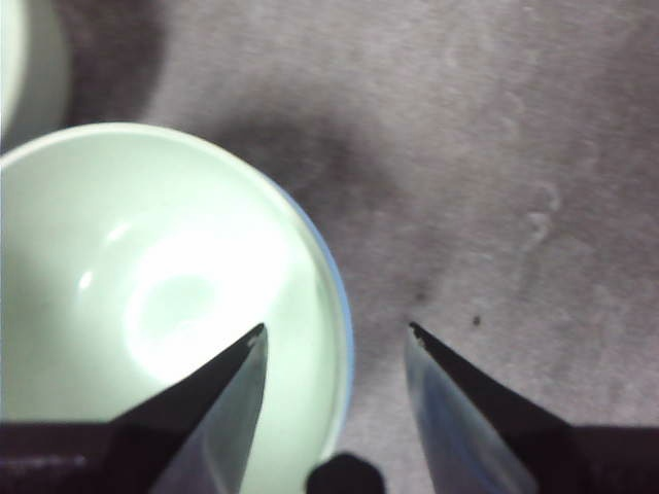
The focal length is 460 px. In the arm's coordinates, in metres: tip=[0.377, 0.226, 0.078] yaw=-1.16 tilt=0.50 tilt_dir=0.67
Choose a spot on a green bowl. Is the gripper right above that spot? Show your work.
Green bowl: at (151, 247)
Where the gripper would land: (341, 332)
Offset right in the picture ≈ -0.083 m
Offset up in the picture ≈ 0.030 m
Picture right, in the arm's axes = (cos(yaw), sin(yaw)) = (cos(-1.16), sin(-1.16)) = (0.399, -0.917)
Picture up, in the arm's axes = (-sin(yaw), cos(yaw)) = (0.917, 0.399)
Move = offset right * picture right + offset up * picture up = -0.083 * (0.399, -0.917) + 0.030 * (0.917, 0.399) = (-0.006, 0.088) m
New position = tip + move = (0.377, 0.226) + (-0.006, 0.088) = (0.371, 0.314) m
Length of the move = sqrt((-0.006)^2 + 0.088^2) = 0.088 m
Lined up (within 0.02 m)? 0.088 >= 0.02, so no
